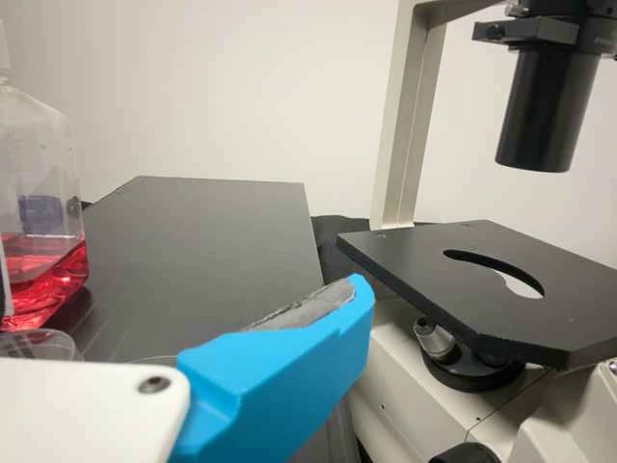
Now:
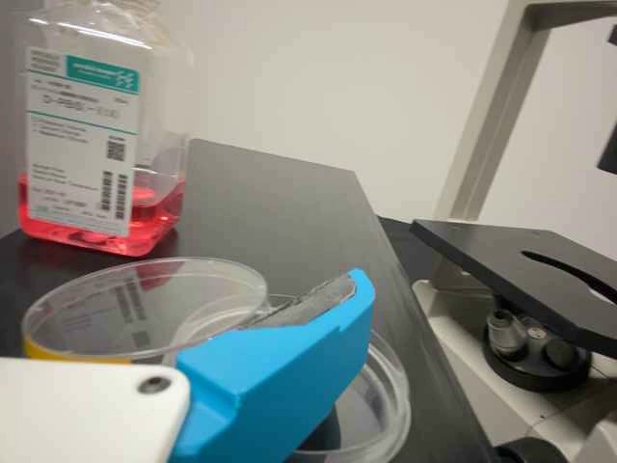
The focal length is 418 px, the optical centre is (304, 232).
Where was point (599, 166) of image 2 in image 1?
[496, 160]
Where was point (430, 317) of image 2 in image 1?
[374, 327]
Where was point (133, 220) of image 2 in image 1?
[15, 296]
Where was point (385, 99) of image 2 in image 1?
[336, 101]
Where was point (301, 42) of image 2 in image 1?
[243, 58]
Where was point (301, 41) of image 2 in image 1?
[243, 57]
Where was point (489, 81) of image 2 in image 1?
[394, 84]
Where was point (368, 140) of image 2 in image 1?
[327, 143]
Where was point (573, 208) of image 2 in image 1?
[539, 179]
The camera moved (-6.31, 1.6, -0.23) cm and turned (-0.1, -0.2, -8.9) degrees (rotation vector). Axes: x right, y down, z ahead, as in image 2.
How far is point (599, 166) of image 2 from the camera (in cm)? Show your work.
Same point in image 1: (496, 160)
Lens distortion: small
Corrected for the turn = (496, 160) rotated by (0.1, 0.2, 8.9) degrees = (507, 190)
Shift in x = 507 - 599 = -92 px
Pixels from centre = 507 - 304 = 203 px
Depth = (focal length * move right - pixels from centre * move ahead) / shift = (418 * (-6.31) - 203 * (-0.23)) / (-92) = (-2637.58 - (-46.69)) / (-92) = -2590.89 / (-92) = 28.2 cm
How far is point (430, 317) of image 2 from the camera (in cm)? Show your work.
Same point in image 1: (374, 327)
Lens distortion: small
Corrected for the turn = (374, 327) rotated by (0.1, 0.2, 8.9) degrees = (360, 336)
Shift in x = 360 - 430 = -70 px
Pixels from centre = 360 - 304 = 56 px
Depth = (focal length * move right - pixels from centre * move ahead) / shift = (418 * (-6.31) - 56 * (-0.23)) / (-70) = (-2637.58 - (-12.88)) / (-70) = -2624.7 / (-70) = 37.5 cm
